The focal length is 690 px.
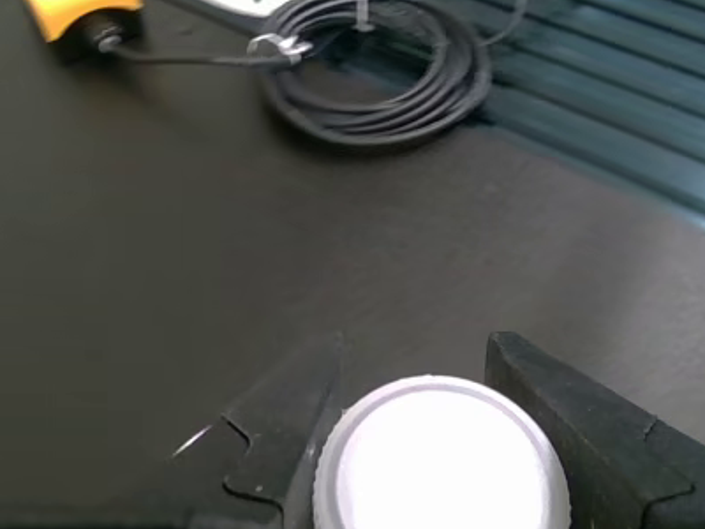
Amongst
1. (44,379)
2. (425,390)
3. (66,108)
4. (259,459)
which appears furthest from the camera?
(66,108)

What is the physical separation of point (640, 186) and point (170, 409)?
0.32 metres

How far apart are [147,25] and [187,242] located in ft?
0.77

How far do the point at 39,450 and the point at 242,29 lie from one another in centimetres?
35.3

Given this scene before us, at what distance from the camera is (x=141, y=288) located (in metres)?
0.40

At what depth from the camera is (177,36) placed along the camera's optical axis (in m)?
0.55

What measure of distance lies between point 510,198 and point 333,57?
0.629ft

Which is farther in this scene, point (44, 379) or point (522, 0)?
point (522, 0)

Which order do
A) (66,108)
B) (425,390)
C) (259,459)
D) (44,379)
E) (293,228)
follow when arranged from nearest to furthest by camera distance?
(259,459) < (425,390) < (44,379) < (293,228) < (66,108)

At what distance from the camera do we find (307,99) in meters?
0.46

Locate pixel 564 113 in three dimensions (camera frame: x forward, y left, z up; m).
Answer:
(0.492, -0.153, 0.109)

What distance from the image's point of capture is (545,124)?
0.49 meters

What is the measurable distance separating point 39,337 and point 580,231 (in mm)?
322

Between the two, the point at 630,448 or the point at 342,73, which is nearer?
the point at 630,448

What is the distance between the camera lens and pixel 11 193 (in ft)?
1.47

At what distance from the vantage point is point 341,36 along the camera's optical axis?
55.4 cm

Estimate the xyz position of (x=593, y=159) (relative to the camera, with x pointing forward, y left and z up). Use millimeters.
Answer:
(465, -163, 71)

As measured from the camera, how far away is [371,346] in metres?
0.38

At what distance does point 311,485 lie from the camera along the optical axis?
69 millimetres

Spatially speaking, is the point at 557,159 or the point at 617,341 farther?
the point at 557,159

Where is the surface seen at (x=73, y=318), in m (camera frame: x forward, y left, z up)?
(0.390, 0.158, -0.030)

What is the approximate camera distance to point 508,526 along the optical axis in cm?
7.5

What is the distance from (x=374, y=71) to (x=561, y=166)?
16.4cm
